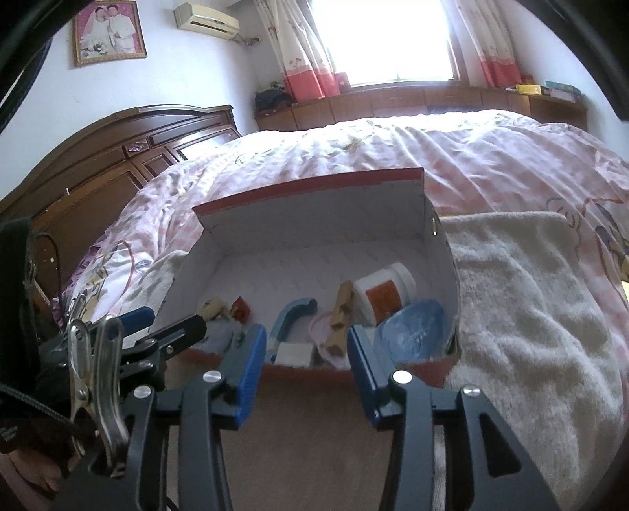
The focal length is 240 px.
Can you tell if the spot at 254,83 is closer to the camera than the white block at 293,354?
No
